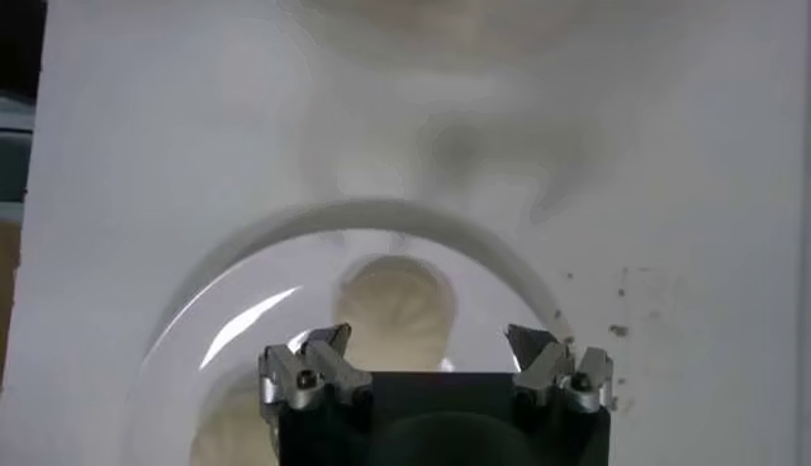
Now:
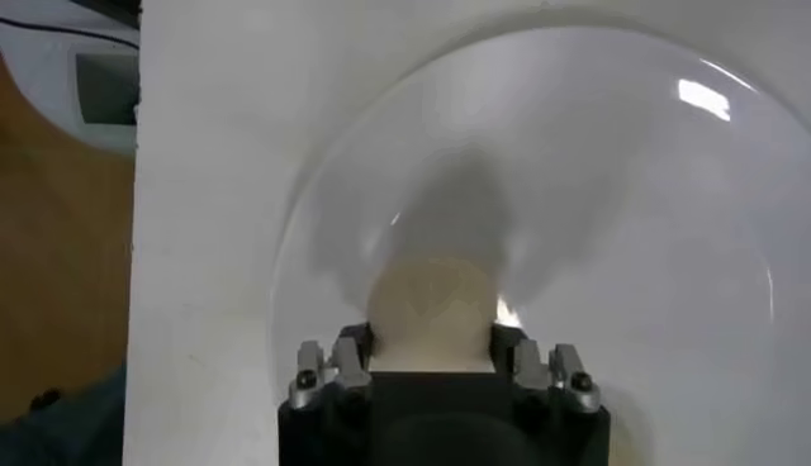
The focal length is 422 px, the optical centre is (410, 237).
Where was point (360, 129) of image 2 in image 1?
[198, 301]
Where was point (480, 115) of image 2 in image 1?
[298, 285]
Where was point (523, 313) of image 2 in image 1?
hidden
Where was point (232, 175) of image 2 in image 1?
[98, 326]
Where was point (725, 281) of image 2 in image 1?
hidden
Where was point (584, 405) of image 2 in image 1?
on the gripper
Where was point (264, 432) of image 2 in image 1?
out of view
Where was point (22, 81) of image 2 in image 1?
out of view
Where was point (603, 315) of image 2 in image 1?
hidden
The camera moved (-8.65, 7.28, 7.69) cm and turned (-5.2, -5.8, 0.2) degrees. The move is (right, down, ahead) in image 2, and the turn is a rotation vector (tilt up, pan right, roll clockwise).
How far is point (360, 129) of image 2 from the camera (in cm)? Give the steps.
In image 1: (198, 301)
Lens distortion: small
Corrected for the turn = (198, 301) rotated by (5.2, 5.8, -0.2) degrees = (251, 261)
Disparity in y = 261 - 129 = 132 px
Pixels from centre = 261 - 237 = 24 px
Depth = (focal length * move down - pixels from centre * move ahead) / disparity = (422 * 7.28 - 24 * 7.69) / 132 = (3072.16 - 184.56) / 132 = 2887.6 / 132 = 21.9 cm
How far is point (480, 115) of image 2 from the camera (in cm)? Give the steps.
In image 1: (298, 285)
Lens distortion: small
Corrected for the turn = (298, 285) rotated by (5.2, 5.8, -0.2) degrees = (343, 246)
Disparity in x = 343 - 480 = -137 px
Pixels from centre = 343 - 410 = -67 px
Depth = (focal length * move right - pixels from centre * move ahead) / disparity = (422 * (-8.65) - (-67) * 7.69) / (-137) = (-3650.3 - (-515.23)) / (-137) = -3135.07 / (-137) = 22.9 cm
